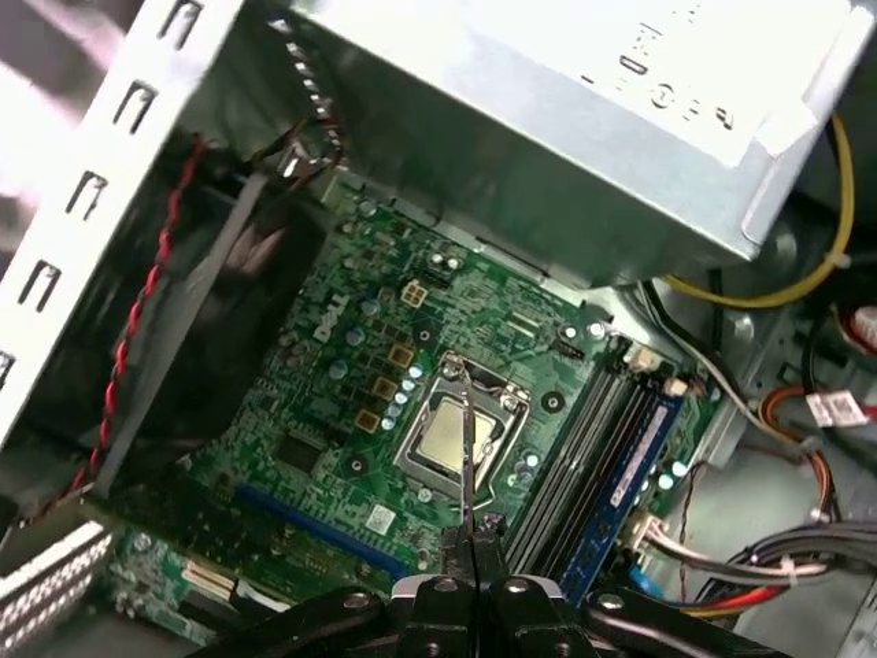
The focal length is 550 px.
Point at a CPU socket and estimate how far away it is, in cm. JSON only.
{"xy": [430, 451], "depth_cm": 27.3}
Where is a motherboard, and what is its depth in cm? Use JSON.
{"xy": [326, 490], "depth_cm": 27.8}
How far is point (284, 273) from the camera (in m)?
0.203
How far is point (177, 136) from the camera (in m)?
0.129
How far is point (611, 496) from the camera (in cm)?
26.8
